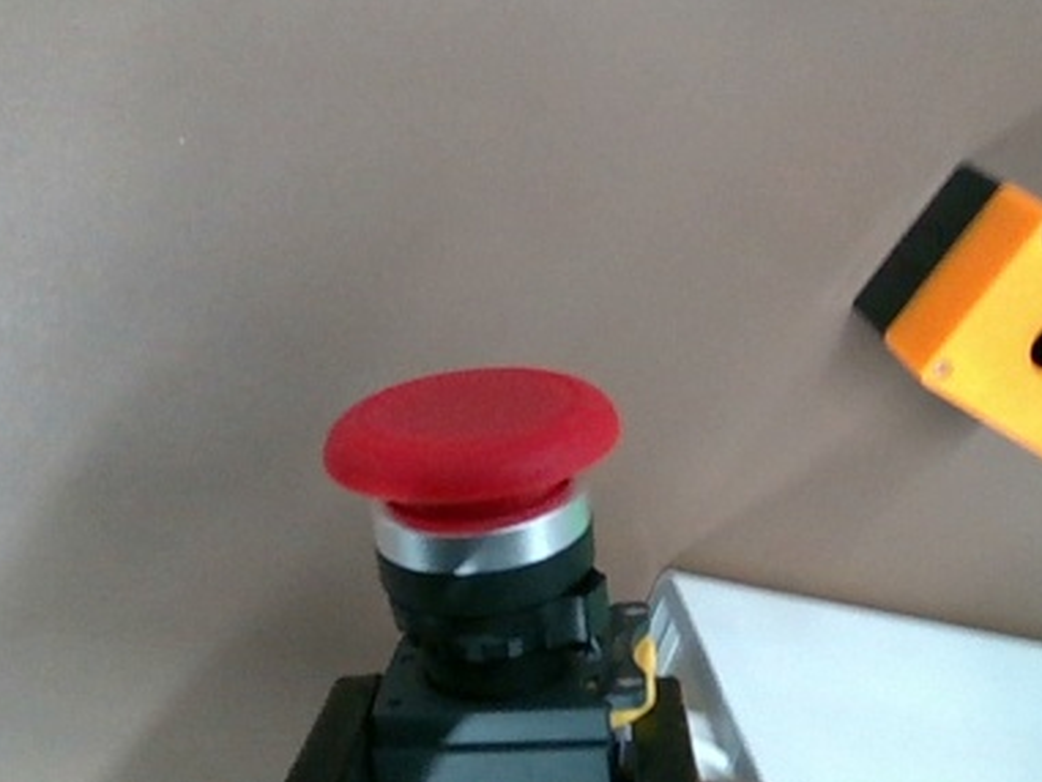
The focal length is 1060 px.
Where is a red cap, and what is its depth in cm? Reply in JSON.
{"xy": [469, 449], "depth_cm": 14.0}
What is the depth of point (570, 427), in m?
0.15
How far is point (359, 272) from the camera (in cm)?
38.9
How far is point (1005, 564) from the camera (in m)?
0.50
